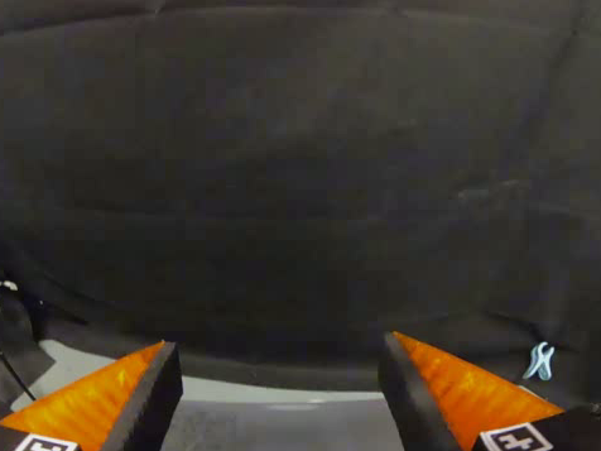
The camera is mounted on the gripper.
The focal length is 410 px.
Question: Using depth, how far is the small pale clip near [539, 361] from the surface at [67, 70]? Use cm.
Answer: 134.9 cm

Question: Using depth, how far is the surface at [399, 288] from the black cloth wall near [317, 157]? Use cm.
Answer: 38.7 cm

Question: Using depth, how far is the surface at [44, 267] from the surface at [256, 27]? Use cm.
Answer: 88.4 cm

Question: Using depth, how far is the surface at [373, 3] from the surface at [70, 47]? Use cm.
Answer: 44.4 cm

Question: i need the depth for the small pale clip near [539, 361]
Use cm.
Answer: 98.0 cm

